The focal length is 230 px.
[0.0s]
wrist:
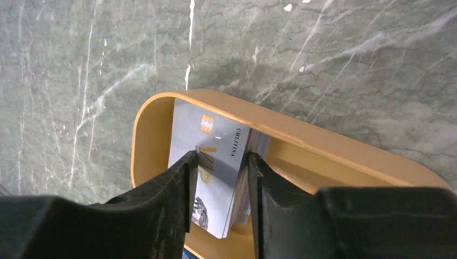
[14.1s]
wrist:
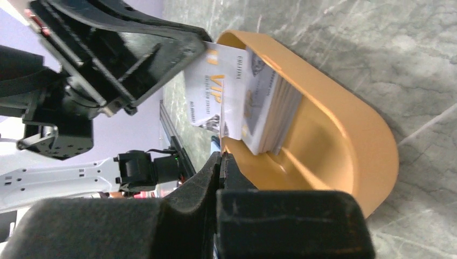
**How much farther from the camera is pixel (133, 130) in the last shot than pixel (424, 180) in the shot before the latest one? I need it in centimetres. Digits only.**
69.9

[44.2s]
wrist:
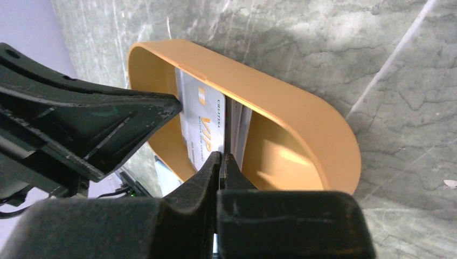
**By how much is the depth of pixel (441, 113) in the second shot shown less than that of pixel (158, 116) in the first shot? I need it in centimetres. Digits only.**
4.8

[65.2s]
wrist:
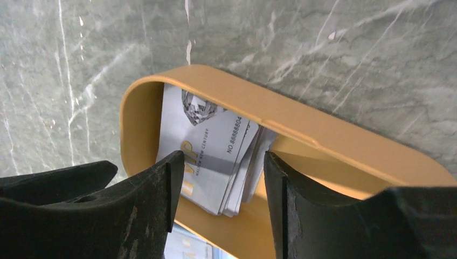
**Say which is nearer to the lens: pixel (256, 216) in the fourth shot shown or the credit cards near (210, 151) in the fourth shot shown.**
credit cards near (210, 151) in the fourth shot shown

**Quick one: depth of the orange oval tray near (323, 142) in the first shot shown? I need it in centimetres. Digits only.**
10.7

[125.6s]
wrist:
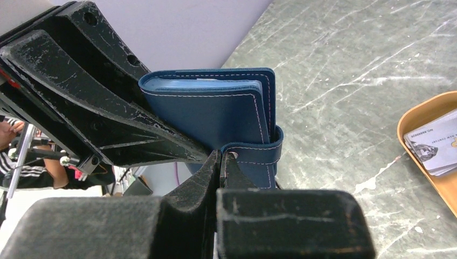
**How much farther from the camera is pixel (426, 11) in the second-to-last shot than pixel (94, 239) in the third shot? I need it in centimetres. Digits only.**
6.5

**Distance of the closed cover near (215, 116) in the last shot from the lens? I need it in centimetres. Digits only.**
13.2

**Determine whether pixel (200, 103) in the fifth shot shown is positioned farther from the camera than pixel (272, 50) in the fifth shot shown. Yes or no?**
no

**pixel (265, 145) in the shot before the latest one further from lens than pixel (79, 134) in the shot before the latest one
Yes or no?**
no

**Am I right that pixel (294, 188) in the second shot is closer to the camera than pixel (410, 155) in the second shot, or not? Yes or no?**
no

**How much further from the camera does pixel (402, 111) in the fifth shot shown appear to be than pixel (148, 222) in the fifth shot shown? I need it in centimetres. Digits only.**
33.1

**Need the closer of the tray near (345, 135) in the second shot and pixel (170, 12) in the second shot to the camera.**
tray near (345, 135) in the second shot

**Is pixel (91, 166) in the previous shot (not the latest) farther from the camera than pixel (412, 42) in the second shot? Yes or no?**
yes

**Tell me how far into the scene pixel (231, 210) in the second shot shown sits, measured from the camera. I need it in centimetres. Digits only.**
3.2

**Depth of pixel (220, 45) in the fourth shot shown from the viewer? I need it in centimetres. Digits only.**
14.0

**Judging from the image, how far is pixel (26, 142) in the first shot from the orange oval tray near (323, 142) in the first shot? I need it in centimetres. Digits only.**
45.2

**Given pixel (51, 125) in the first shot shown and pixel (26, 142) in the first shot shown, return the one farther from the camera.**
pixel (26, 142) in the first shot shown

